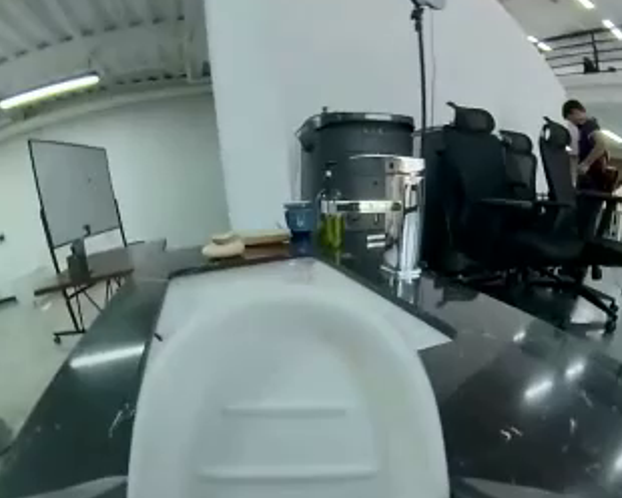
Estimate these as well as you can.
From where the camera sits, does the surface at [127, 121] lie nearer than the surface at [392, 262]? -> no
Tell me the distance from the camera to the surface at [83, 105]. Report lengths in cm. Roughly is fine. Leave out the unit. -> 372
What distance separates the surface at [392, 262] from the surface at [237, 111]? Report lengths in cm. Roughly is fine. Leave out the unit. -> 109
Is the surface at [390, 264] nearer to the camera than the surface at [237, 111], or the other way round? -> surface at [390, 264]
